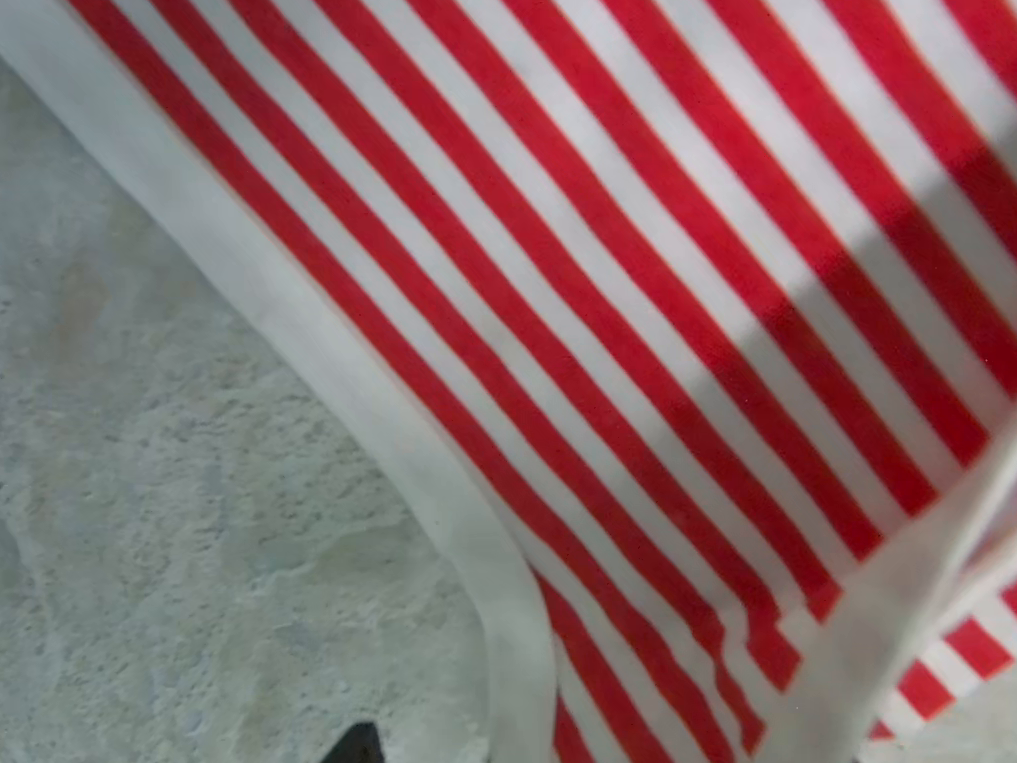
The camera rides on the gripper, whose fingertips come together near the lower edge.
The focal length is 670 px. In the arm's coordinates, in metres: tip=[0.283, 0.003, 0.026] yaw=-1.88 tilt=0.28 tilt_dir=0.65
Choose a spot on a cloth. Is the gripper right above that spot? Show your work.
Cloth: pixel (872, 184)
Going straight down, the gripper lands at: (605, 654)
Error right in the picture ≈ 0.033 m
Error up in the picture ≈ 0.072 m
Picture right, in the arm's axes = (cos(yaw), sin(yaw)) = (cos(-1.88), sin(-1.88)) = (-0.304, -0.953)
Picture up, in the arm's axes = (-sin(yaw), cos(yaw)) = (0.953, -0.304)
Move = error right × picture right + error up × picture up = 0.033 × (-0.304, -0.953) + 0.072 × (0.953, -0.304) = (0.059, -0.053) m
Target = tip + move = (0.283, 0.003) + (0.059, -0.053) = (0.342, -0.050) m
Distance to move = √(0.059² + (-0.053)²) = 0.079 m
Lined up (within 0.02 m)? 0.079 ≥ 0.02, so no
